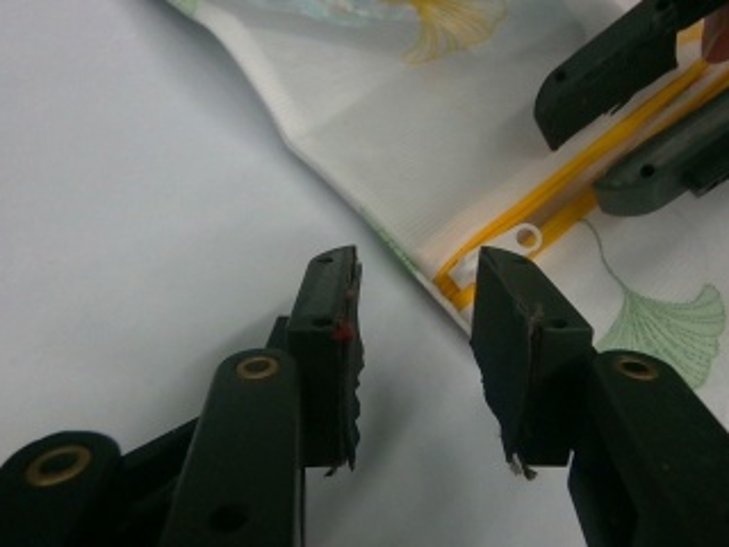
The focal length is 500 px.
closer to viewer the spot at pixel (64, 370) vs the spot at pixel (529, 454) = The spot at pixel (529, 454).
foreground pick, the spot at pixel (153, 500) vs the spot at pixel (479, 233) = The spot at pixel (153, 500).
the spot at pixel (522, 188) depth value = 6.3in.
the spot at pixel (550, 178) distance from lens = 6.4in.
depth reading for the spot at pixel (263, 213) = 5.9in.
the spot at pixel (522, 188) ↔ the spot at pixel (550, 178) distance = 0.4in.
